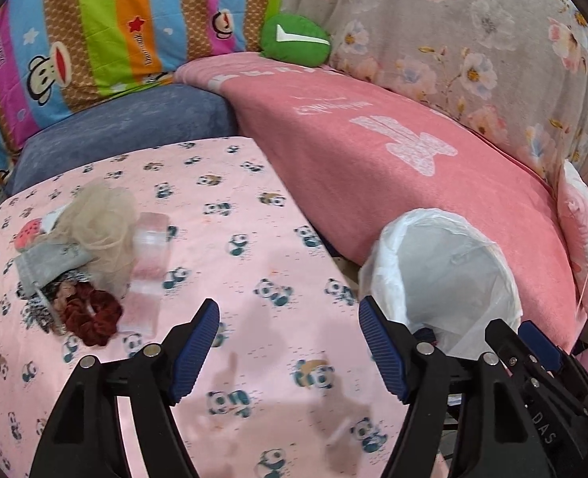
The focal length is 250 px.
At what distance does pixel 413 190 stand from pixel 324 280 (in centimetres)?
23.4

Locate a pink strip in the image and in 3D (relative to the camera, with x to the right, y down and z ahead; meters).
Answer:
(147, 279), at (-0.152, 0.043, 0.220)

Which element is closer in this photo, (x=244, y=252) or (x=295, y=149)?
(x=244, y=252)

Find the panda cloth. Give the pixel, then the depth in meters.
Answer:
(247, 263), 0.259 meters

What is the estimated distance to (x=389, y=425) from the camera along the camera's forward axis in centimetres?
15.9

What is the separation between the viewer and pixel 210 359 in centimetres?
18.4

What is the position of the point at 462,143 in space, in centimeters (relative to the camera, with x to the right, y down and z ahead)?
(50.3, -27.9, 56.4)

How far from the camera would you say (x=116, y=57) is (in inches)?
20.09

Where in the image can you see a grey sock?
(48, 265)

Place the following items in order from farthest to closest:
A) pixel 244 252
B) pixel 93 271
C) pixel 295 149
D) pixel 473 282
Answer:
pixel 295 149 > pixel 473 282 > pixel 244 252 > pixel 93 271

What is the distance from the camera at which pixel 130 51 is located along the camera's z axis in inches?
21.17

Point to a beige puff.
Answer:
(104, 231)

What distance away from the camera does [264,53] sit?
956 mm

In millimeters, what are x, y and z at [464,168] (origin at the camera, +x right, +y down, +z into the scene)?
(392, -158, 446)

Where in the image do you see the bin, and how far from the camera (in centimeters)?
(458, 279), 35.5 centimeters

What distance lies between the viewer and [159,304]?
0.209m

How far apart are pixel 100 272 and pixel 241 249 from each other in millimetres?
159

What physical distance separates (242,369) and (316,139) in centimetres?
42.7

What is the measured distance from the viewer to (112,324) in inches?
6.76

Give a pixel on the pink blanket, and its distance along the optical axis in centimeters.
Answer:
(386,136), 44.6 centimeters

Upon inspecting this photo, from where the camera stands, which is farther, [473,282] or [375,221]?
[375,221]

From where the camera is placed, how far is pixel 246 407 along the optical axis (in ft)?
0.533

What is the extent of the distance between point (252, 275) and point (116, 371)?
0.622 feet
